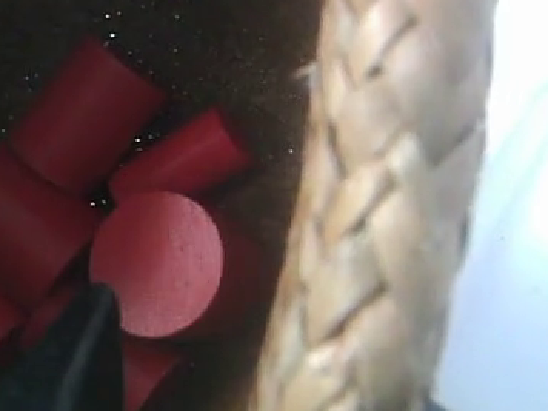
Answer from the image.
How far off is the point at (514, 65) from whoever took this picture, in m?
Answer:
0.388 metres
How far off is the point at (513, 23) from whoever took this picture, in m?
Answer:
0.402 metres
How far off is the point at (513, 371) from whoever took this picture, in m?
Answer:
0.318 metres
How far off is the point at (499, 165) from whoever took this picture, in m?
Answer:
0.362 metres
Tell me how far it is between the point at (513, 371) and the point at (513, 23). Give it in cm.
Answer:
18.2 centimetres
